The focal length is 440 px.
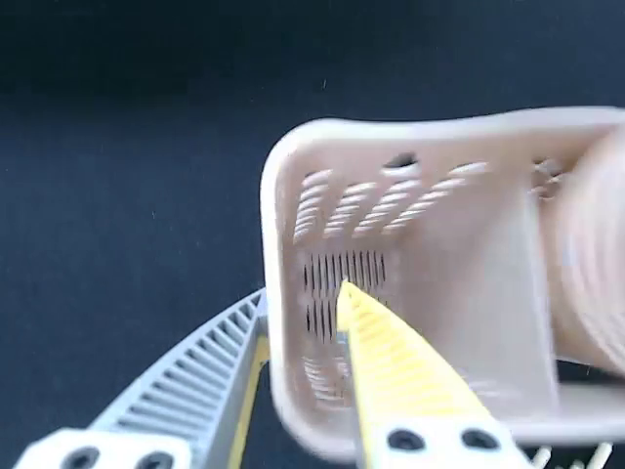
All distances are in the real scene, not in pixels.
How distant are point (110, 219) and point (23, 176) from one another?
0.06 meters

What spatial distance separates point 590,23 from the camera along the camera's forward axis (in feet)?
1.01

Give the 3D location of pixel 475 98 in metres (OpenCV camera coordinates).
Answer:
(0.112, -0.085, 0.290)

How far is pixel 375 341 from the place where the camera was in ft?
0.34

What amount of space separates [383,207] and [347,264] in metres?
0.06

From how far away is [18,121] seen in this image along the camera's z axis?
0.884ft

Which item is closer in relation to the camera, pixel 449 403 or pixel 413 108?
pixel 449 403

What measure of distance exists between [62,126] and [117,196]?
5.7cm

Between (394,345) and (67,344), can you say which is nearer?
(394,345)

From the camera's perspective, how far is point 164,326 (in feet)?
0.80

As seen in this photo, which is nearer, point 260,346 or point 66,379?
point 260,346

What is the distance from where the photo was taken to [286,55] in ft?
0.95

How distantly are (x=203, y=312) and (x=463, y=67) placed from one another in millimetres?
227

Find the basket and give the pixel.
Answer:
(284, 195)

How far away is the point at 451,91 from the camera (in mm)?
290

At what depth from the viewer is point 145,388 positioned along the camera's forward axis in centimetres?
8.9

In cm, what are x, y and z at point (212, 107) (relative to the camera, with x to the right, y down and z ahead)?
(-5.6, -7.5, 27.8)

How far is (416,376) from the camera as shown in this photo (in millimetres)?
93
